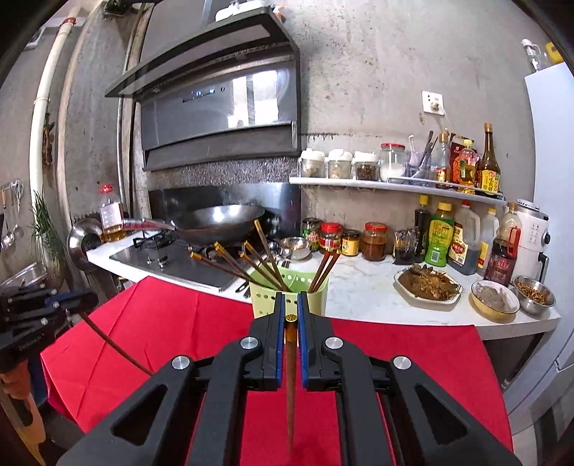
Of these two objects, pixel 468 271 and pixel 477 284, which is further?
pixel 468 271

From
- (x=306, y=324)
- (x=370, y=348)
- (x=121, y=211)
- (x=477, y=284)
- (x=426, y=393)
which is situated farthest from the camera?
(x=121, y=211)

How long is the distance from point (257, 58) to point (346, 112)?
411 millimetres

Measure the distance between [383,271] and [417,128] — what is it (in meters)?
0.541

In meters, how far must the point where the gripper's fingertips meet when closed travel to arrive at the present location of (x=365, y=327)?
0.383

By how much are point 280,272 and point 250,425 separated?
301mm

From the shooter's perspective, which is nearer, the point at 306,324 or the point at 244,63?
the point at 306,324

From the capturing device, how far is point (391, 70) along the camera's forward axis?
569 mm

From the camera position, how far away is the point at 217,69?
66.9 cm

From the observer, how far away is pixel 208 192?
3.234ft

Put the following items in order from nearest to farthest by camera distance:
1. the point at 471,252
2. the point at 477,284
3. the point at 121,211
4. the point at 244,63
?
the point at 477,284
the point at 471,252
the point at 244,63
the point at 121,211

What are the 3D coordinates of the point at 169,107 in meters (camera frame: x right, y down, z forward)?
(-0.594, -0.684, 0.816)

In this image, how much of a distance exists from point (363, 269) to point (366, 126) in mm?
518

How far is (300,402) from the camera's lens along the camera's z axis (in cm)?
28.4

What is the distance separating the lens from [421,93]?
0.567 meters

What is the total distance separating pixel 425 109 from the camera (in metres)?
0.587

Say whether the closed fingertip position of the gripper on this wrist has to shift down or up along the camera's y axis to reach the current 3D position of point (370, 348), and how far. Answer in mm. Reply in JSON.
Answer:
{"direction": "down", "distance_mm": 168}

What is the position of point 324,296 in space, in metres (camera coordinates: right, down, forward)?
(0.063, 0.092, 0.388)

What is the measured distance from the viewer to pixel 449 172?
1.894 ft

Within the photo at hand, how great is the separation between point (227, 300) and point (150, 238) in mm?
678

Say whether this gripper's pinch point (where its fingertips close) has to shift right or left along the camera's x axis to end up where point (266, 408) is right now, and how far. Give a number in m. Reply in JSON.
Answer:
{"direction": "left", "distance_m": 0.038}

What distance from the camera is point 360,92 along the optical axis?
646 millimetres

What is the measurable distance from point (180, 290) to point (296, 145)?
63.3 centimetres

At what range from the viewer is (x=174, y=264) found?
29.00 inches

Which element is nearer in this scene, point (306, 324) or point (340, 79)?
point (306, 324)

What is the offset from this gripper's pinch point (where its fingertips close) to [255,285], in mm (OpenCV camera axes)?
(-63, 37, 263)

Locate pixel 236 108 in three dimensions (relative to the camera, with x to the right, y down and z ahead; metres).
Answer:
(-0.211, -0.547, 0.747)
